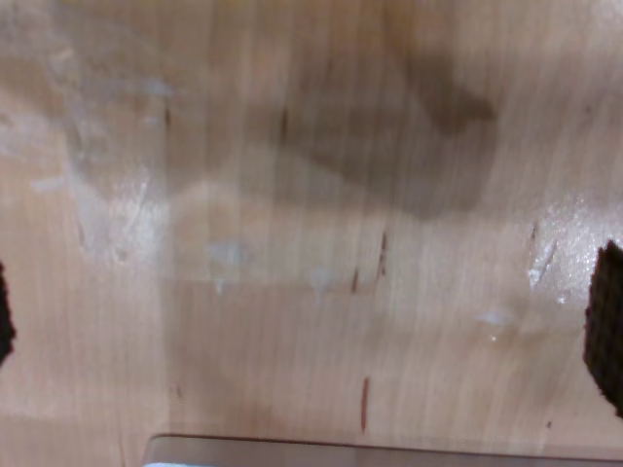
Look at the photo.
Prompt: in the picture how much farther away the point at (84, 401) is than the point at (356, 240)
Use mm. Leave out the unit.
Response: 24

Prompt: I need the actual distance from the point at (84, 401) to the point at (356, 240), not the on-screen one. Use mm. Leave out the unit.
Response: 77

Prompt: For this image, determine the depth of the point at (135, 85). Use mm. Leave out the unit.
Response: 103

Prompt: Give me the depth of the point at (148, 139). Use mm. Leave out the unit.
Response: 108

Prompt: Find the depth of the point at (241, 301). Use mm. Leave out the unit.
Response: 125

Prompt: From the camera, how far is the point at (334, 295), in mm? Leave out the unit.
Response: 124

